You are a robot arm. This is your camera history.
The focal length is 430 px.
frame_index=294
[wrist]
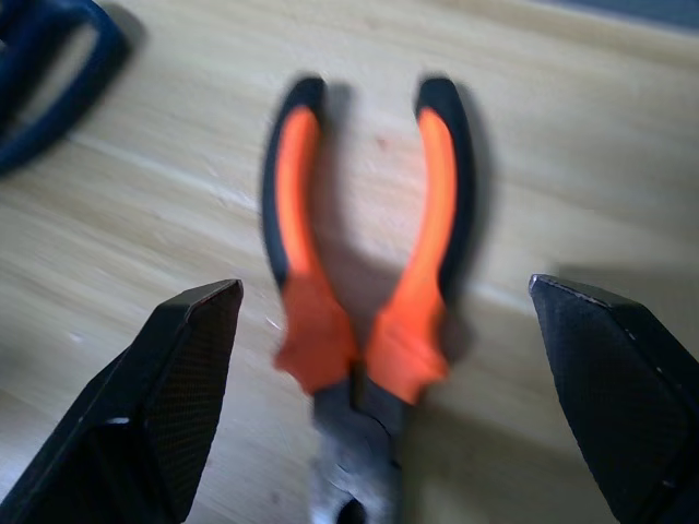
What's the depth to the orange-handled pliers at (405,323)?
105 mm
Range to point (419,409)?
109 mm
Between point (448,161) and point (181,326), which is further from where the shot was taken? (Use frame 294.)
Point (448,161)
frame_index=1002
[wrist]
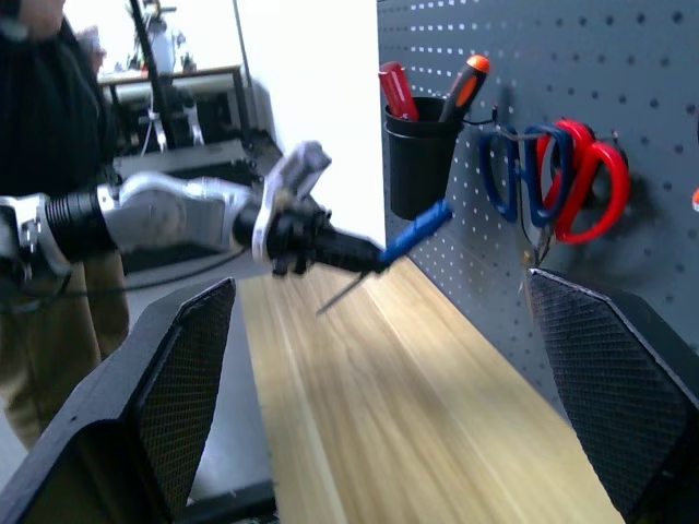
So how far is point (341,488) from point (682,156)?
365 mm
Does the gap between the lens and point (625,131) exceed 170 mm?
Yes
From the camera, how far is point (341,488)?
384 mm
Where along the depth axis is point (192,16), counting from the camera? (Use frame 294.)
157 mm
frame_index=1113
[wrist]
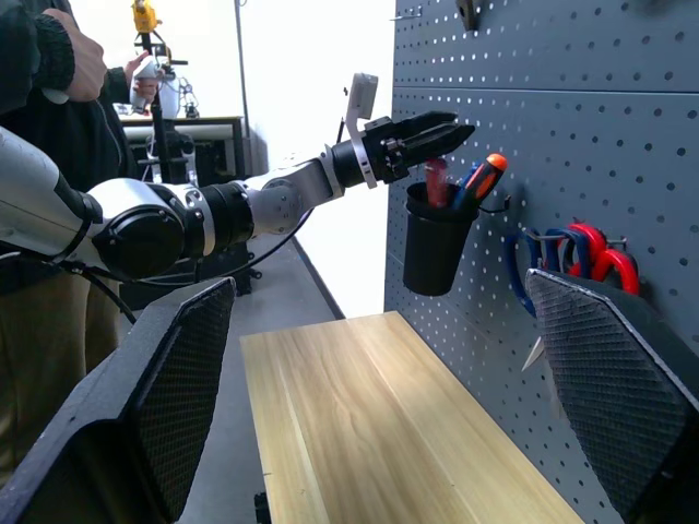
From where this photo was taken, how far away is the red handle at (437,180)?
438 mm
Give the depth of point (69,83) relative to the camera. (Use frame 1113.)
646 mm
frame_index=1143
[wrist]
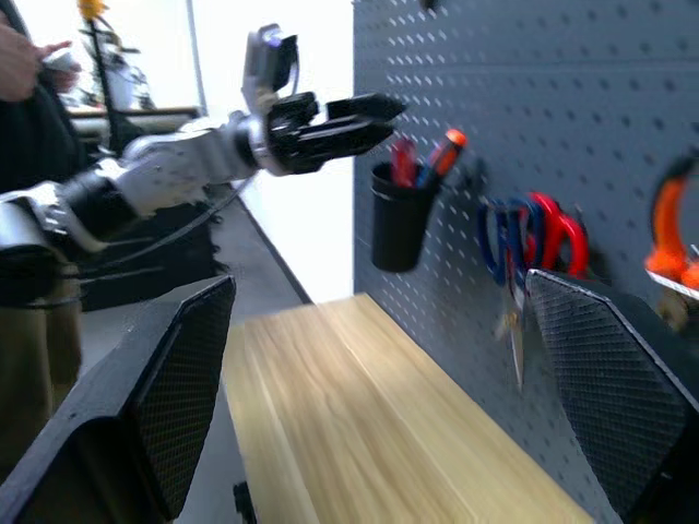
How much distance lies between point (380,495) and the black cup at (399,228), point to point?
276 mm
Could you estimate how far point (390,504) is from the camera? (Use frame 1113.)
433 mm
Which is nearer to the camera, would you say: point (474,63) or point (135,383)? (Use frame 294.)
Point (135,383)
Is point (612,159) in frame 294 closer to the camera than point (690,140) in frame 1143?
Yes
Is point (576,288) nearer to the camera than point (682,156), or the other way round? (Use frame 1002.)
Point (576,288)
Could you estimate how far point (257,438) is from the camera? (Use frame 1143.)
497 mm
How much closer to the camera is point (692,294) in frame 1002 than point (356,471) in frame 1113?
192 mm
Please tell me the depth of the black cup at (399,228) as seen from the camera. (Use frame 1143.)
477 mm
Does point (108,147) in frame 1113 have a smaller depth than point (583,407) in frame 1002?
No
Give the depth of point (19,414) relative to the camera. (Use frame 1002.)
886 mm
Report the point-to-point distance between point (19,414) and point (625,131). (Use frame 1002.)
1132 mm
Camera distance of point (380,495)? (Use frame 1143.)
427 mm
